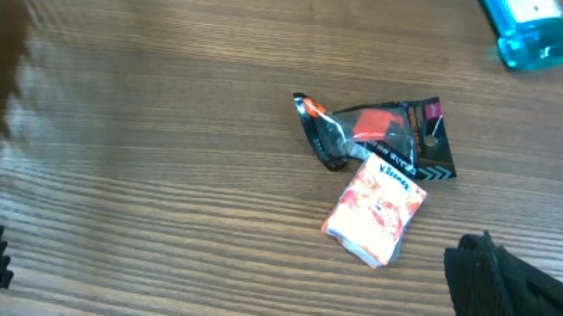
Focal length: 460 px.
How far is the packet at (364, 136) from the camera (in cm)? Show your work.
Actual span: about 12.5 cm
Edge pixels: (306, 134), (446, 139)
Apparent span = sqrt((446 - 306)^2 + (139 - 134)^2) = 140 px
Distance from the camera = focal length * actual span / apparent span = 460 * 12.5 / 140 = 41.1 cm
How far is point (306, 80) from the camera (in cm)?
42.3
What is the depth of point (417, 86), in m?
0.429
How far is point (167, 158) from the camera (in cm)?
38.4
